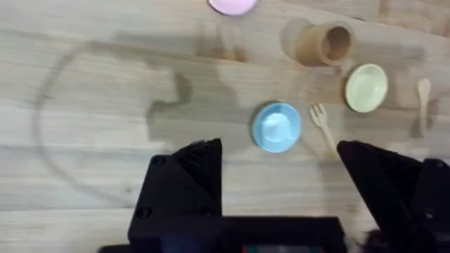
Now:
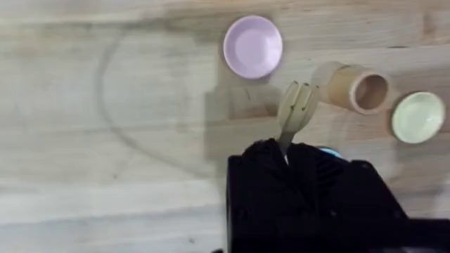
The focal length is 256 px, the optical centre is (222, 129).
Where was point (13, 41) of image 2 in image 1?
out of view
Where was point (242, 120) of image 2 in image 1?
[209, 59]
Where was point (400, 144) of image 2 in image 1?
[349, 113]
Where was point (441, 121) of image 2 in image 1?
[384, 95]
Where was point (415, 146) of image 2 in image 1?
[361, 117]
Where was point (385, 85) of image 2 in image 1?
[348, 39]
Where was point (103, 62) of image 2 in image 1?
out of view
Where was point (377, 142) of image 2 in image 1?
[331, 107]
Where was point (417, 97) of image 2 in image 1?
[368, 69]
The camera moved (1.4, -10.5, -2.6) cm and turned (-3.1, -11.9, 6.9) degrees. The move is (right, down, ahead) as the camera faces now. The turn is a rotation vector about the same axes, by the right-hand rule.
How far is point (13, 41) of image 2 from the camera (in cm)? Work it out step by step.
Same point in image 1: out of view, so can't triangulate
Depth ≈ 32.4 cm
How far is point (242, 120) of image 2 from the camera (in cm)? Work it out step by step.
Same point in image 1: (209, 59)
Lens distortion: small
Without the rotation = (209, 59) rotated by (3.1, 11.9, -6.9) degrees = (253, 42)
Disparity in y = 42 − 120 = -78 px
Pixels from centre = 42 − 129 = -87 px
Depth = (focal length × move down − pixels from centre × move ahead) ÷ disparity = (256 × (-10.5) − (-87) × (-2.6)) ÷ (-78) = (-2688 − 226.2) ÷ (-78) = -2914.2 ÷ (-78) = 37.4 cm
